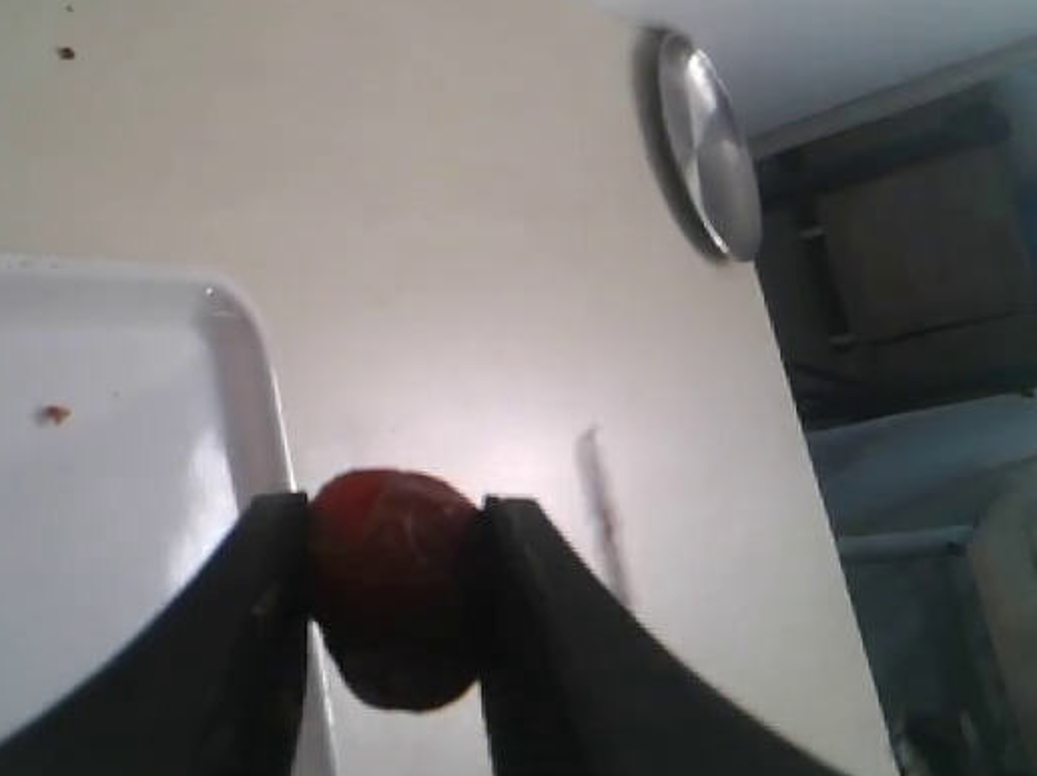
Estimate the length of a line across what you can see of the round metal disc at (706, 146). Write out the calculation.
True size ≈ 20.1 cm
Endpoints: (665, 36), (750, 259)
Size in the image = sqrt((750 - 665)^2 + (259 - 36)^2) = 239 px
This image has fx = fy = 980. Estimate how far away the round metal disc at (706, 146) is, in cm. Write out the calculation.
Distance from the camera = focal length * true size / size in the image = 980 * 20.1 / 239 = 82.4 cm
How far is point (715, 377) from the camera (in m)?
0.733
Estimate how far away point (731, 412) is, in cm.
74.2
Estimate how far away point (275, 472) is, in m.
0.338
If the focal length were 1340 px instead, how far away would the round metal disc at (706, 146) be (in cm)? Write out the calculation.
Distance from the camera = focal length * true size / size in the image = 1340 * 20.1 / 239 = 112.7 cm
